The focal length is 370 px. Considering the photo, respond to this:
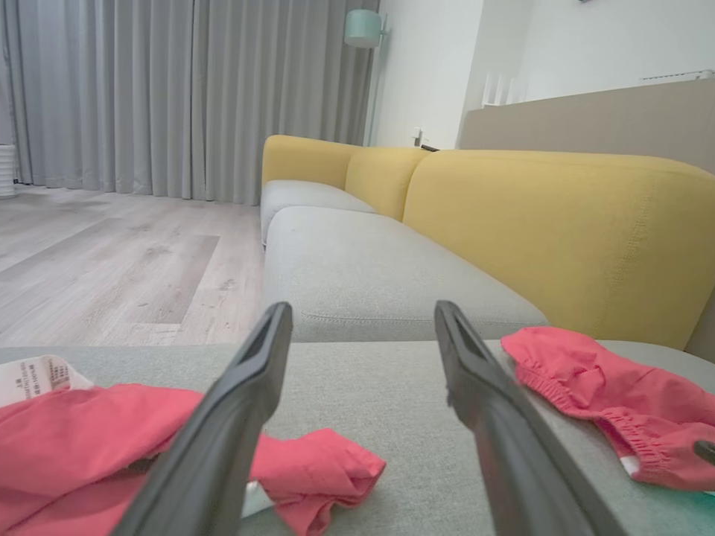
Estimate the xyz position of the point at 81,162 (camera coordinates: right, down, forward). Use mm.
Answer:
(-2343, -897, 3080)

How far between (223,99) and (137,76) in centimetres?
67.9

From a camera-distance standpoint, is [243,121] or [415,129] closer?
[415,129]

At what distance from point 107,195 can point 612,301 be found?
3559 millimetres

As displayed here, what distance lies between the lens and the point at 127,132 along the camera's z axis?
3.11 meters

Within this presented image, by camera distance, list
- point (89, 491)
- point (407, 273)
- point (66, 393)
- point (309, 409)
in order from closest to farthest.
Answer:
point (89, 491), point (66, 393), point (309, 409), point (407, 273)

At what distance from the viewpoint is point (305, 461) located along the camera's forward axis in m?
0.19

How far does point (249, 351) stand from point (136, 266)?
1765 mm

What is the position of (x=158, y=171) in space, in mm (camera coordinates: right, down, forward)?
(-1765, -856, 3250)

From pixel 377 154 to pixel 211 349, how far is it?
6.352 feet

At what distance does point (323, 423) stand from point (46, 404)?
0.17 m

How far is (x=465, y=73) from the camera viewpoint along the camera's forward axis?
1.83m

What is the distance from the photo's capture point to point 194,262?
5.653 feet

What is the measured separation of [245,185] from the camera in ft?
11.39

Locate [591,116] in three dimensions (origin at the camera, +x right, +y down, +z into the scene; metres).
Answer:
(0.724, -0.469, 1.119)

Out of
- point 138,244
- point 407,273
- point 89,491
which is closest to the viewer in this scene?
point 89,491

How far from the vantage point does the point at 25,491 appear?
0.15 m

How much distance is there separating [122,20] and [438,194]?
3128 millimetres

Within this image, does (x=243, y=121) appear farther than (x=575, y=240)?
Yes

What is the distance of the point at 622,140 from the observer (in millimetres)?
1016

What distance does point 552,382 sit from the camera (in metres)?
0.33

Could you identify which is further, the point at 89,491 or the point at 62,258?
the point at 62,258

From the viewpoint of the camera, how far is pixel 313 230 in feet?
3.45
